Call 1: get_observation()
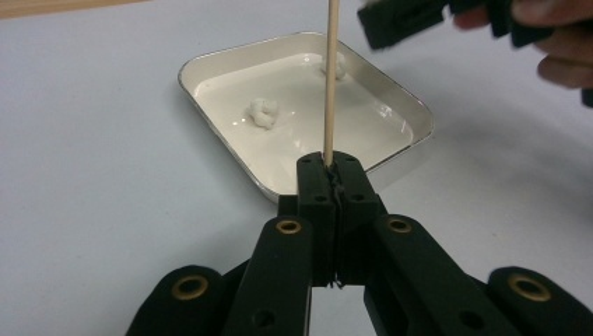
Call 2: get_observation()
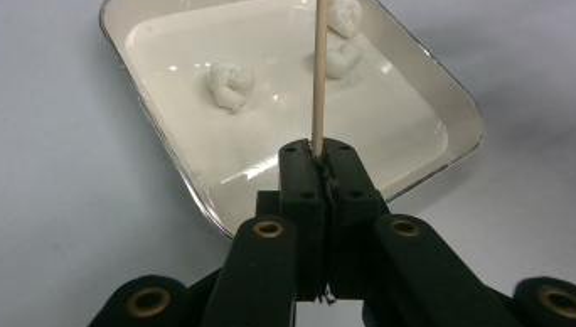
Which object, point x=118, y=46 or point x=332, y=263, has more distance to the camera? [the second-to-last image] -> point x=118, y=46
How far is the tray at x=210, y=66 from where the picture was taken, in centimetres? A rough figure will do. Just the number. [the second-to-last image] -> 24
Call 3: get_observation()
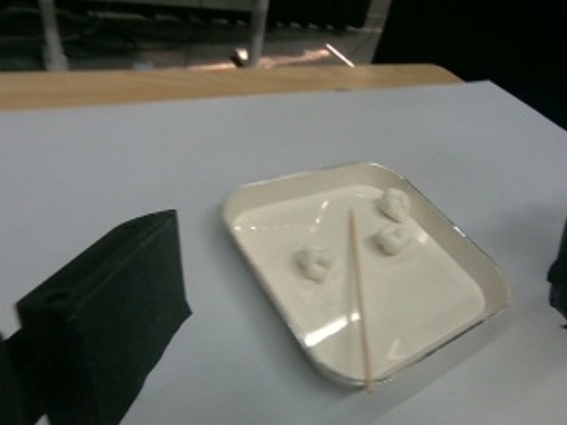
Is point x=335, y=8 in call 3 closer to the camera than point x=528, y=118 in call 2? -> no
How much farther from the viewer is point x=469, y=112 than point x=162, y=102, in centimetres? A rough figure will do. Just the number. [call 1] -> 5
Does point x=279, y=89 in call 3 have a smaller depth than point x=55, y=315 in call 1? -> no
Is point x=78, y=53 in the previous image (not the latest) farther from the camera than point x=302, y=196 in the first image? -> yes
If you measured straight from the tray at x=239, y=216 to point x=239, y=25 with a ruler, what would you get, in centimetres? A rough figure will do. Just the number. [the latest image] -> 215
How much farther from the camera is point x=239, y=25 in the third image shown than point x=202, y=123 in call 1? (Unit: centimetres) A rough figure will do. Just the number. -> 198
